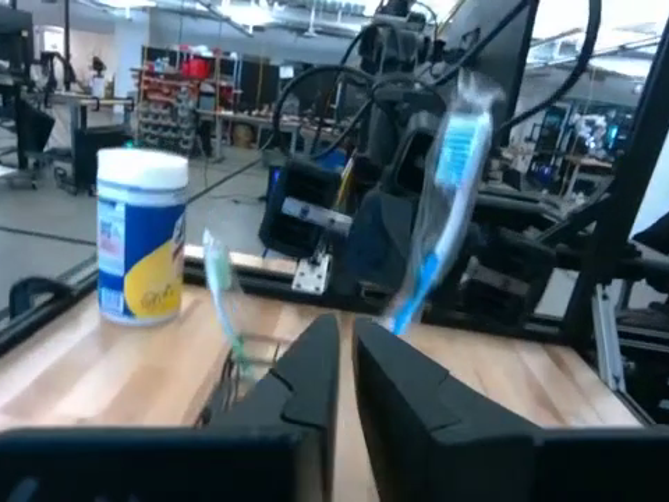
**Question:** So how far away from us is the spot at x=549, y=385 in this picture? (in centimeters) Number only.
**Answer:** 59.6

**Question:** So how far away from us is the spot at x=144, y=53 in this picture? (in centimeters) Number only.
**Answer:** 437.3

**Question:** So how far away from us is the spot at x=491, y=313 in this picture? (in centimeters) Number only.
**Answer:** 30.8

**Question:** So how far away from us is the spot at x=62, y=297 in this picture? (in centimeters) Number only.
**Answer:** 55.7

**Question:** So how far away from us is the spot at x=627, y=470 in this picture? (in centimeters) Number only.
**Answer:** 3.7

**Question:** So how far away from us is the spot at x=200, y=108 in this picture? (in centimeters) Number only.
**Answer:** 460.0

